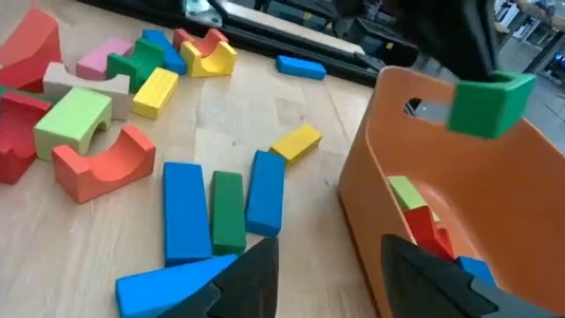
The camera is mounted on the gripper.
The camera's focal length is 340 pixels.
the green block located at <489, 104> offset from gripper (L/R) (centimetres) = right 10.2
end effector to the pink block located at <91, 67> axial (centimetres) = 23.8
Wrist-cam up/down from the tool axis toward the pink block located at <91, 67> = up
gripper move toward the yellow block located at <154, 94> (centimetres) = left 14.2, up 2.9 and forward 23.5
forward end effector travel left to the green block located at <489, 104> (centimetres) = 10.5
sideways offset of the pink block located at <91, 67> from fingertips (centimetres) = left 19.9
